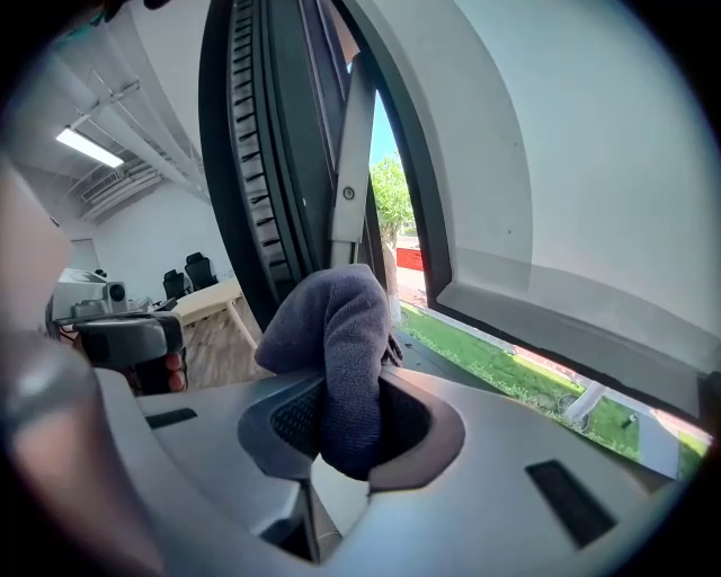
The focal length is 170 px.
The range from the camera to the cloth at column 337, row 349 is 3.4 inches.
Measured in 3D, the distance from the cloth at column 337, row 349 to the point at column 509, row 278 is 7.3 inches.
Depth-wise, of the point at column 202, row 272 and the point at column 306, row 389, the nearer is the point at column 306, row 389.
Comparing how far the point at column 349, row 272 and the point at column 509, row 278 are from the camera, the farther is the point at column 509, row 278.
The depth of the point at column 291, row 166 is 3.7 inches.
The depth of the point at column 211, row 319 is 95.8 inches.
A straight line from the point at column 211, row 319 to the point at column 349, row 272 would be 139.9 inches long.
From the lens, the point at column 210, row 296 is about 44.8 inches away.
